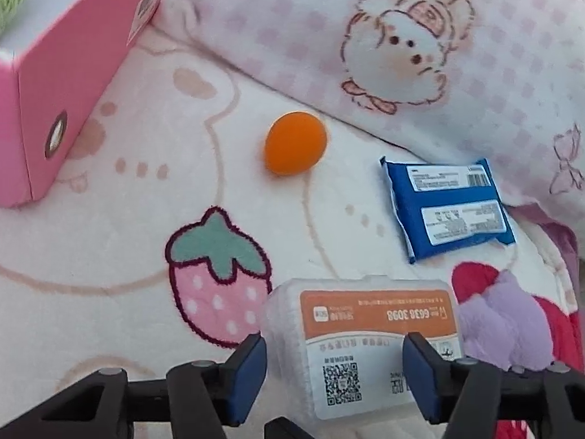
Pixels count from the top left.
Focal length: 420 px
Not the length, the width: how wide is the sponge?
Answer:
4.3 cm.
Figure out whether the wipes packet or the blanket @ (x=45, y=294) is nearer the camera.
Answer:
The blanket.
What depth would a depth sensor at the camera report for the pillow?
Answer:
32.7 cm.
Could you estimate how far the sponge is from the camera?
Answer:
26.7 cm.
